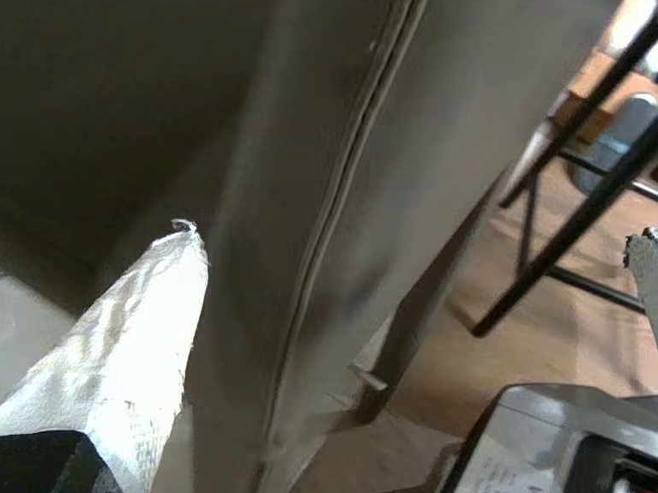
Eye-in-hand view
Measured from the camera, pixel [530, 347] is 105.6 cm away.
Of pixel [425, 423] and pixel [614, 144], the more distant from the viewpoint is pixel [614, 144].
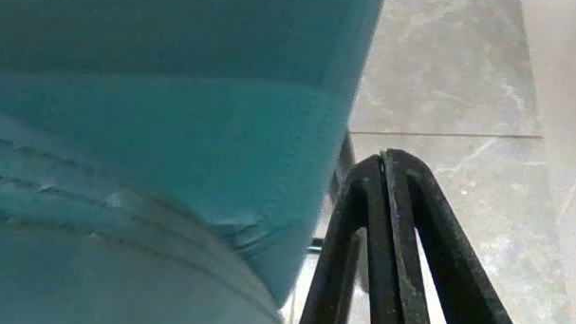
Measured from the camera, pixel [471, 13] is 118.3 cm away.
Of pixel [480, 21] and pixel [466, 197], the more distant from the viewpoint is pixel [480, 21].
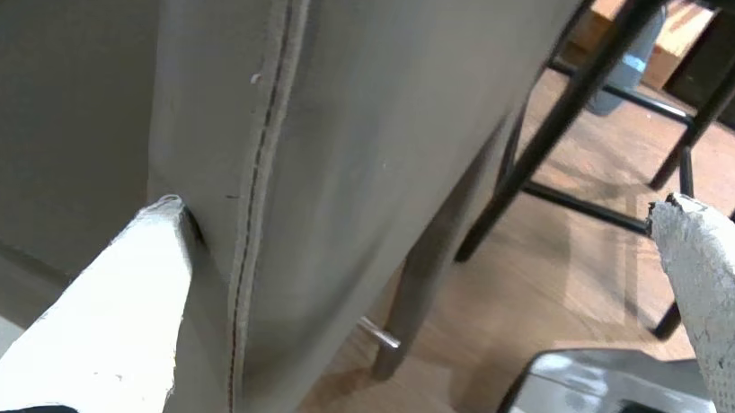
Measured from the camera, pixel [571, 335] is 101.2 cm away.
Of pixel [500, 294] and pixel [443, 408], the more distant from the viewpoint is pixel [500, 294].
